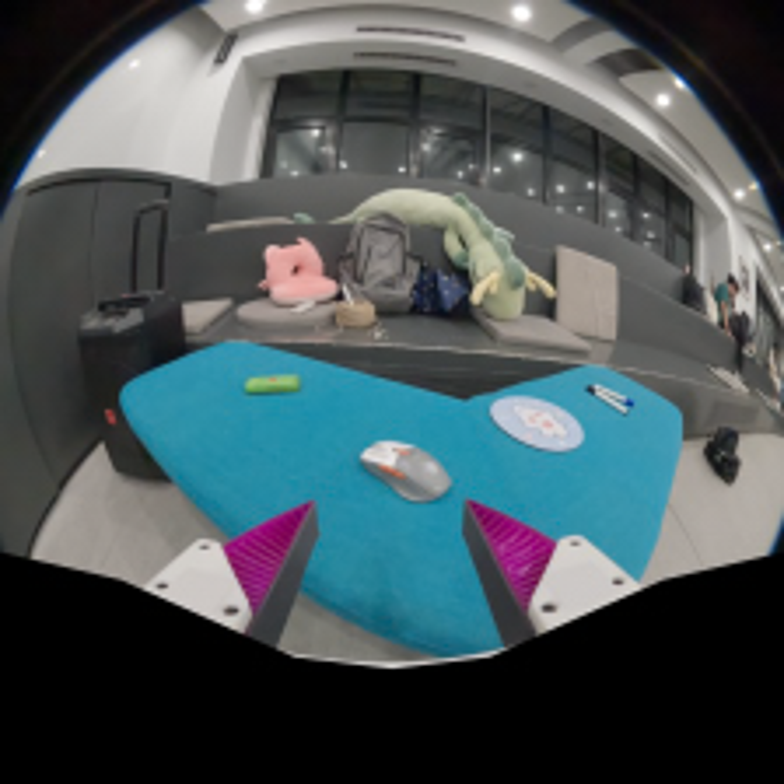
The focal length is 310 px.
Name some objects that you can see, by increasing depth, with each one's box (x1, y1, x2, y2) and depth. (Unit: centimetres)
1. grey computer mouse: [360, 441, 452, 500], 36.9 cm
2. light blue round coaster: [490, 396, 584, 452], 53.5 cm
3. green cylindrical object: [245, 374, 301, 396], 58.0 cm
4. beige cushion: [182, 298, 234, 336], 100.5 cm
5. beige cushion: [234, 298, 336, 329], 105.2 cm
6. woven basket: [336, 301, 378, 329], 105.3 cm
7. beige cushion: [472, 308, 592, 354], 111.8 cm
8. green dragon plush toy: [332, 189, 556, 318], 118.0 cm
9. grey backpack: [340, 214, 424, 312], 119.5 cm
10. pink plush neck pillow: [259, 238, 336, 304], 123.1 cm
11. dark blue bag: [413, 266, 469, 315], 126.1 cm
12. beige cushion: [556, 245, 620, 340], 133.7 cm

